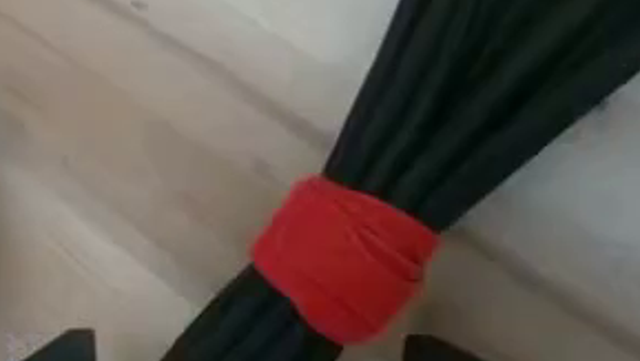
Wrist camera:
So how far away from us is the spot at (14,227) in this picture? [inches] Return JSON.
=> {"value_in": 4.6}
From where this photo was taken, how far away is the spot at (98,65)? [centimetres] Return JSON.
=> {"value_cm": 11.3}
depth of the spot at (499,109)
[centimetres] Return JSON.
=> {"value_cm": 9.5}
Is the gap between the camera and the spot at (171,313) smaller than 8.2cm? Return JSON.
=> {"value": false}
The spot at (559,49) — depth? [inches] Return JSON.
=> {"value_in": 3.7}
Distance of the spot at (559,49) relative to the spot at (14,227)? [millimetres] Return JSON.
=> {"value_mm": 86}
